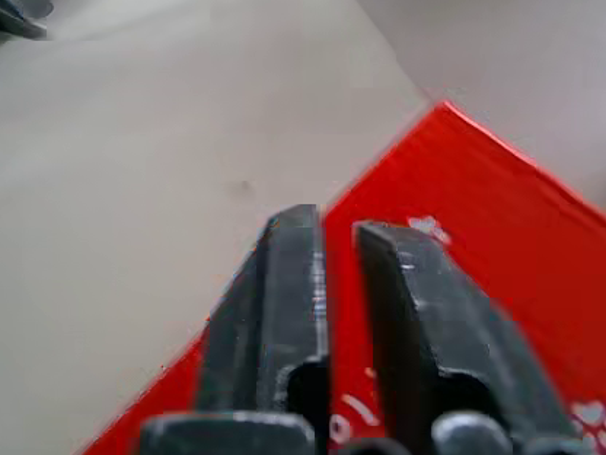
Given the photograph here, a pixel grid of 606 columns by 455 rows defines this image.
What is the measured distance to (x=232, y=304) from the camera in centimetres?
7.4

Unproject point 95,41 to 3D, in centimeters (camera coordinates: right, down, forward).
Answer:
(-13.0, -11.6, 35.2)

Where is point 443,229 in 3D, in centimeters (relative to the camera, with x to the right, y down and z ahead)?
(3.8, 0.0, 15.9)

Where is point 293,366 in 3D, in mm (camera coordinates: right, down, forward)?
(-1, 15, 64)

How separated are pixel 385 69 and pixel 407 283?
264 millimetres

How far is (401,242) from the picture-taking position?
0.277ft

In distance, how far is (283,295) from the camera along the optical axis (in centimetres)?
7.2

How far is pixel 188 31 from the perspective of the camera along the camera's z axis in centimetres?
35.2

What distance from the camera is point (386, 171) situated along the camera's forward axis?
0.547 feet

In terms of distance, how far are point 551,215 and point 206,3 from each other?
28.6 centimetres

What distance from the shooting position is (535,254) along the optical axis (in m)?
0.148

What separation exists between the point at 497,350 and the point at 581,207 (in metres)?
0.099

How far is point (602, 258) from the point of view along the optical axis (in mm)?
145

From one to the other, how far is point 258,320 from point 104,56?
321mm

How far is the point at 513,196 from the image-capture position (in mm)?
155

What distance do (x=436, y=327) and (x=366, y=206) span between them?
97mm

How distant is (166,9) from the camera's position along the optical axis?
0.363 meters
